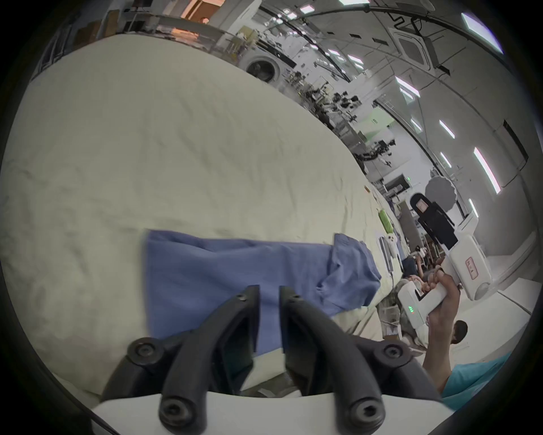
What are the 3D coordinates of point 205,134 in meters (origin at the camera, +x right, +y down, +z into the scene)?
(-0.112, -0.142, 0.233)

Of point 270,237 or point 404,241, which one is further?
point 404,241

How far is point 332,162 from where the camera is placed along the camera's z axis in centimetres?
62.1

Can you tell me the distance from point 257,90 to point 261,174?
1.665 ft

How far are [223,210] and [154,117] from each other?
0.637 feet

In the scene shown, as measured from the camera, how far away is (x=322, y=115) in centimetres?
405.0

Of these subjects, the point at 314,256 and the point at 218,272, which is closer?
the point at 218,272

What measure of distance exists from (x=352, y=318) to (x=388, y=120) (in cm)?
596.5

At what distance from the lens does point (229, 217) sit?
20.2 centimetres

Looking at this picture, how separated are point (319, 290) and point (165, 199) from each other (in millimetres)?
246

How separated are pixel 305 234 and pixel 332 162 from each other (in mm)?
450

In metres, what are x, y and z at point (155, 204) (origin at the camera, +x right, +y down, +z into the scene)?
(-0.127, -0.015, 0.144)

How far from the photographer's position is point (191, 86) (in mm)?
268

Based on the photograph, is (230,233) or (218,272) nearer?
(218,272)

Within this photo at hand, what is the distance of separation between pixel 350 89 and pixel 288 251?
301.78 inches

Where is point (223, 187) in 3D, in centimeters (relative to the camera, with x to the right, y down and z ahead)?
(-6.8, -4.2, 21.6)

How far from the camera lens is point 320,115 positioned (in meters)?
4.07

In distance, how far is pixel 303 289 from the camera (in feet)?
0.70

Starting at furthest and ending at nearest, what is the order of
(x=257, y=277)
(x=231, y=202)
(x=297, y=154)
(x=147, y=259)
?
(x=297, y=154)
(x=231, y=202)
(x=257, y=277)
(x=147, y=259)

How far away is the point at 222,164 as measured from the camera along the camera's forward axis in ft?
0.76

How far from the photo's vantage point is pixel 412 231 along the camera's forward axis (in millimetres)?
2533

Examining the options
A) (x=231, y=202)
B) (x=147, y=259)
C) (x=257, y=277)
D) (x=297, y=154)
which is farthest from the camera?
(x=297, y=154)

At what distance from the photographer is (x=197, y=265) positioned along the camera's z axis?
14.1 centimetres
